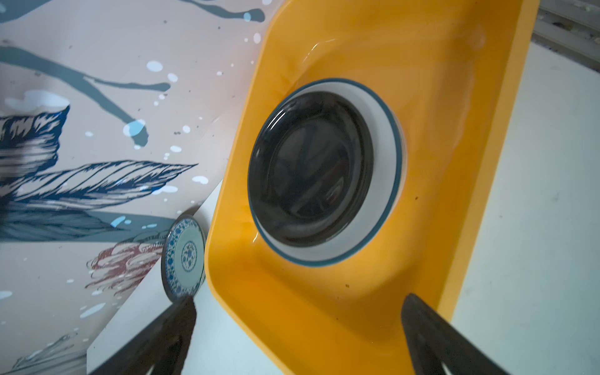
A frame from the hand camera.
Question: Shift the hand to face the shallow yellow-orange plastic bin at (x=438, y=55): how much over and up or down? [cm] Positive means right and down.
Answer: (+14.5, -10.1)

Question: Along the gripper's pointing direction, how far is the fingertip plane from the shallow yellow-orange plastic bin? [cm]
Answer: 18.3

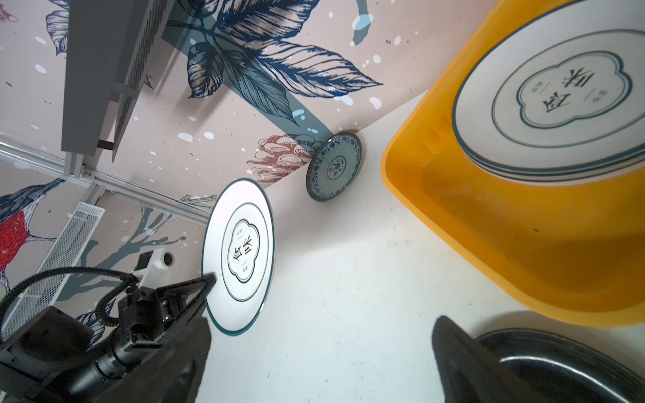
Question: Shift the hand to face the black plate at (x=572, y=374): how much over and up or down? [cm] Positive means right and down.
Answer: (+19.3, +10.3)

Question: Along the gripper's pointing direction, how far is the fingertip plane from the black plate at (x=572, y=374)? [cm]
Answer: 3.4

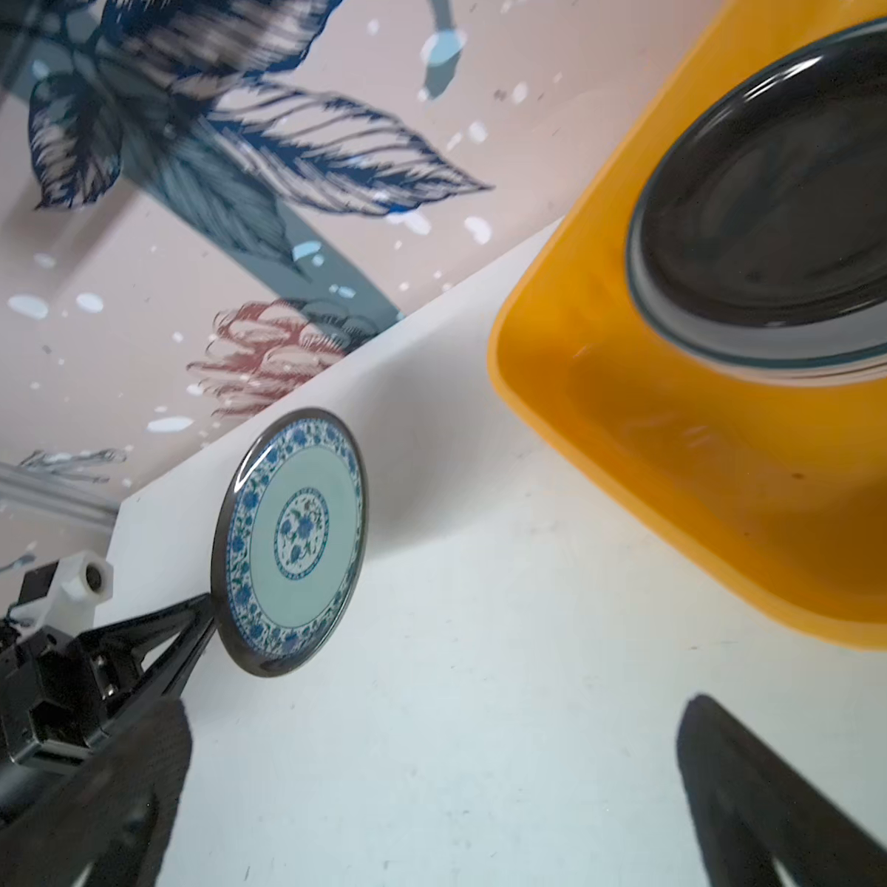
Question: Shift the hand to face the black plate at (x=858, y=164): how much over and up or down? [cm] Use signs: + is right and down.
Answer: (+20.0, -8.9)

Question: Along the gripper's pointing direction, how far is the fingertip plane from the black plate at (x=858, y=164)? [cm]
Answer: 19.6

